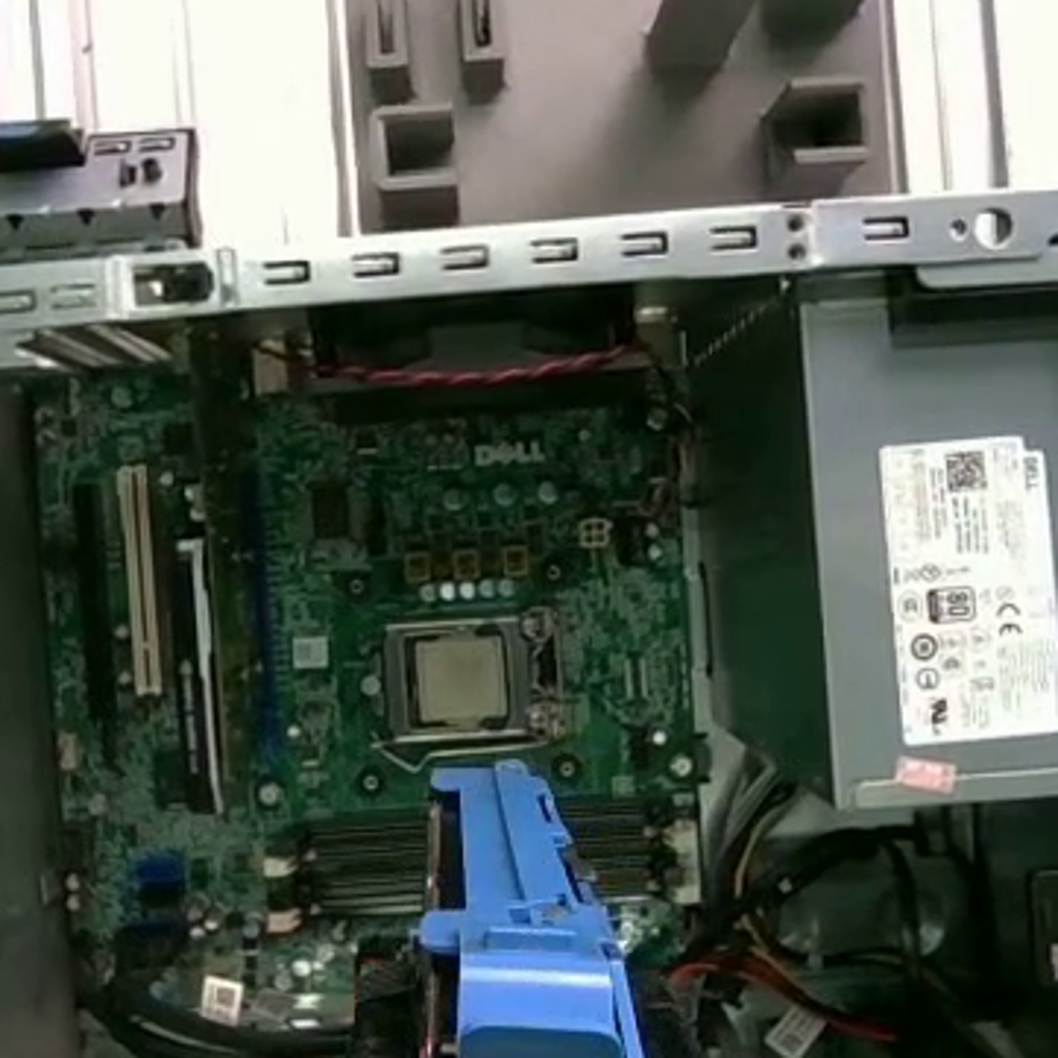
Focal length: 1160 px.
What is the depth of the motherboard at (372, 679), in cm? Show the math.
True span ≈ 24.2 cm
Edges: (54, 702), (691, 657)
Span in pixels = √((691 - 54)² + (702 - 657)²) = 639 px
Distance = focal length × true span / span in pixels = 1160 × 24.2 / 639 = 43.9 cm
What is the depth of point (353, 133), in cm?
45.2
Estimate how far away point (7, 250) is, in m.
0.33
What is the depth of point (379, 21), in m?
0.43
